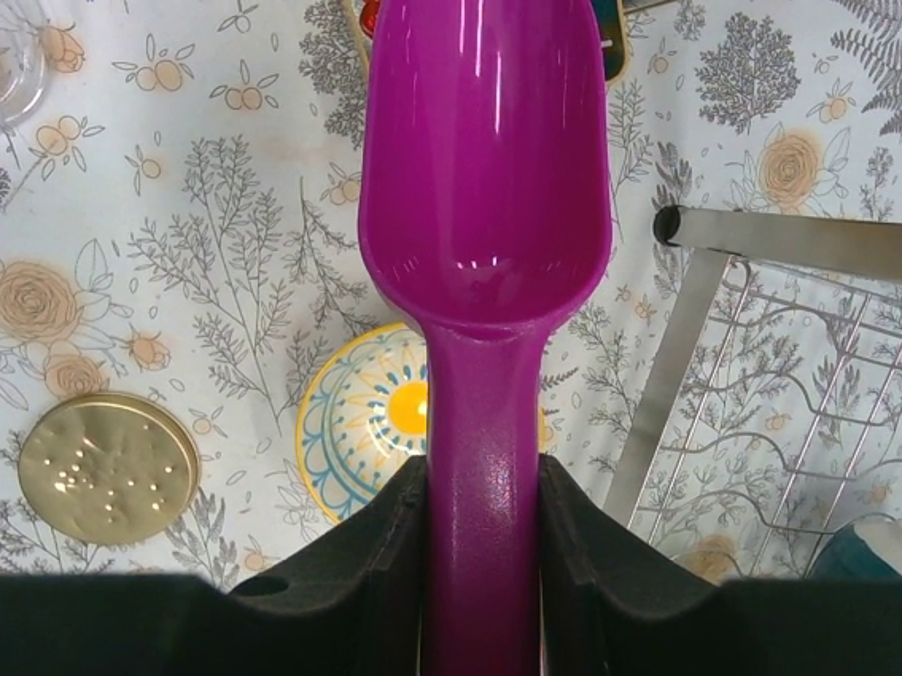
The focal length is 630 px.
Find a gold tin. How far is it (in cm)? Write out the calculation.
Location: (110, 468)
Endpoints: (50, 410), (165, 525)
Apparent size = √((165 - 50)² + (525 - 410)²) = 163 px
Real size ≈ 8.2 cm
Distance = focal length × real size / apparent size = 630 × 8.2 / 163 = 31.7 cm
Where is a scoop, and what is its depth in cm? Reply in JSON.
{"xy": [484, 205], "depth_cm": 15.0}
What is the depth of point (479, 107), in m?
0.15
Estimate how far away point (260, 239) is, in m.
0.32
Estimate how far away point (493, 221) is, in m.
0.15
